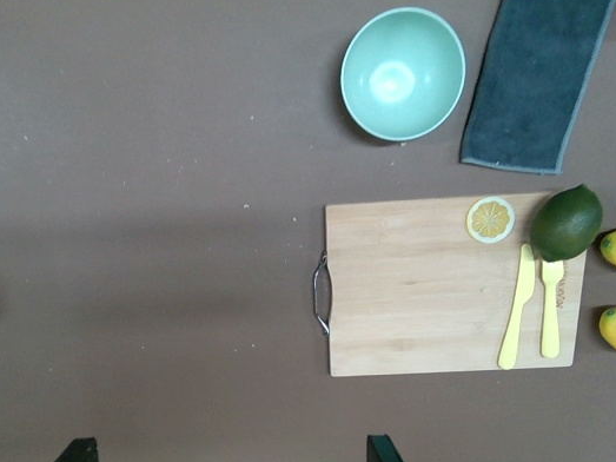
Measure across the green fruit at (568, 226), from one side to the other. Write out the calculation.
Physical size ~ 6.6 cm
Edge pixels: (545, 203), (588, 246)
Size in the image = sqrt((588 - 545)**2 + (246 - 203)**2) = 61 px
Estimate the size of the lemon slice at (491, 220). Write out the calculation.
Physical size ~ 5.9 cm
Edge pixels: (467, 220), (514, 220)
Size in the image = 514 - 467 = 47 px
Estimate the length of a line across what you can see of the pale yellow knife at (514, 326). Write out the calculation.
Physical size ~ 16.3 cm
Edge pixels: (506, 369), (531, 250)
Size in the image = sqrt((531 - 506)**2 + (369 - 250)**2) = 122 px
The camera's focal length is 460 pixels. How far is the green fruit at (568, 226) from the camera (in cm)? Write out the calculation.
Distance = focal length * physical size / size in the image = 460 * 6.6 / 61 = 49.8 cm
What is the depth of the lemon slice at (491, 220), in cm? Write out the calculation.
Distance = focal length * physical size / size in the image = 460 * 5.9 / 47 = 57.7 cm
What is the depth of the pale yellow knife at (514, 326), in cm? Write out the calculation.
Distance = focal length * physical size / size in the image = 460 * 16.3 / 122 = 61.5 cm
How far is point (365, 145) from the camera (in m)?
0.559
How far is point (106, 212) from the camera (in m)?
0.592
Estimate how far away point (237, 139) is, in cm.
56.2
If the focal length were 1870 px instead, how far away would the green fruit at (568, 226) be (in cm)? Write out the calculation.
Distance = focal length * physical size / size in the image = 1870 * 6.6 / 61 = 202.3 cm
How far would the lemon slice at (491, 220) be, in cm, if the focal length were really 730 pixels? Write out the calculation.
Distance = focal length * physical size / size in the image = 730 * 5.9 / 47 = 91.6 cm
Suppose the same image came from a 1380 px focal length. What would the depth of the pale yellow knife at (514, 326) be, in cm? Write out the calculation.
Distance = focal length * physical size / size in the image = 1380 * 16.3 / 122 = 184.4 cm
